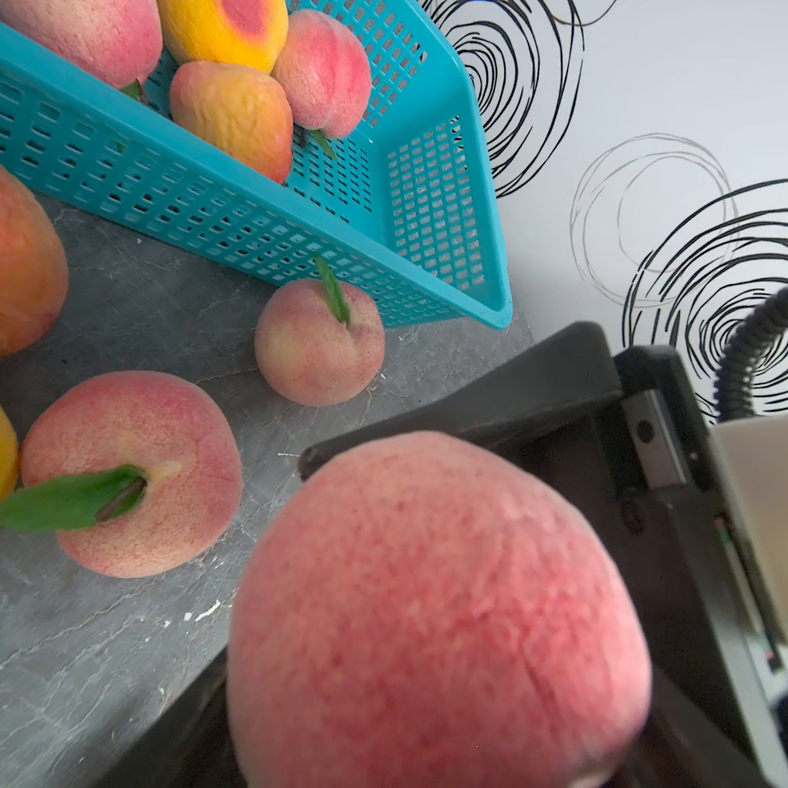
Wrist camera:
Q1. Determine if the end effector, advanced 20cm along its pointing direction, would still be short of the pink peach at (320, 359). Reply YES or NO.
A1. NO.

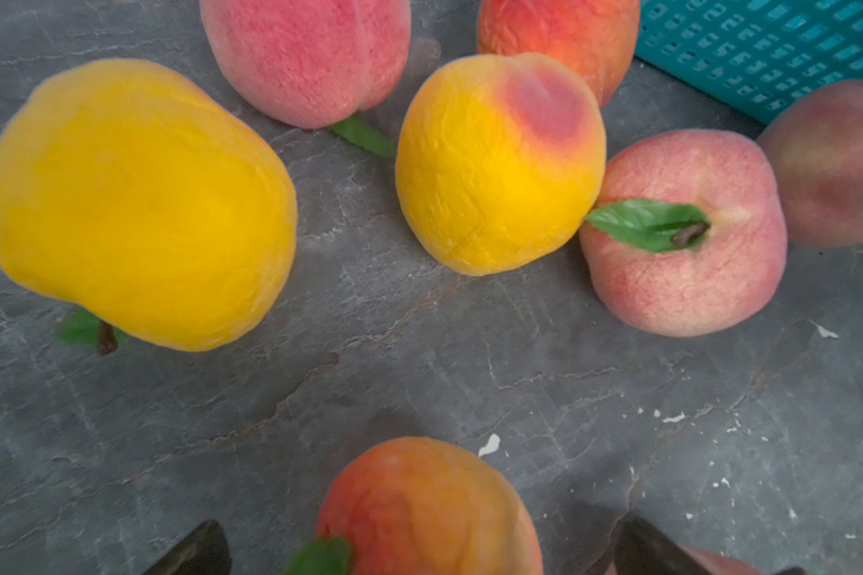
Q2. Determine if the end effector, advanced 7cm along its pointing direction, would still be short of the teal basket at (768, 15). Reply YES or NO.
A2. YES.

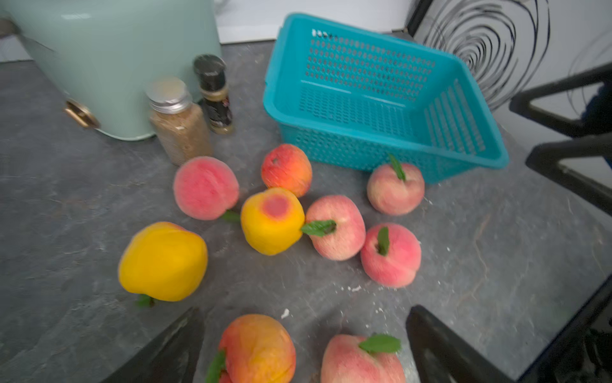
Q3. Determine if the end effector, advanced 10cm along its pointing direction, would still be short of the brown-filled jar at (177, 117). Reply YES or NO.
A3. YES.

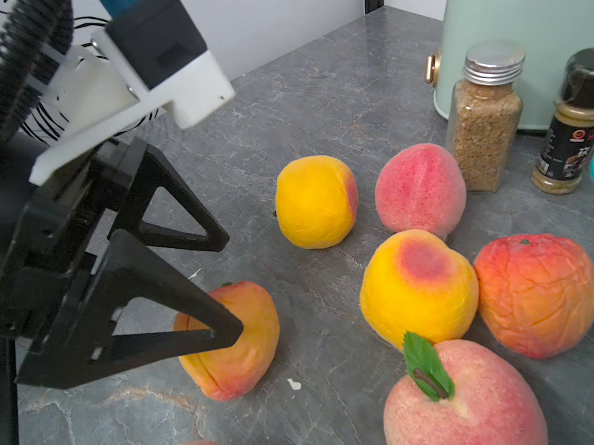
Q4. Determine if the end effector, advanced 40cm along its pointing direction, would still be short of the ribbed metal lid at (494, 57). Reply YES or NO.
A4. NO.

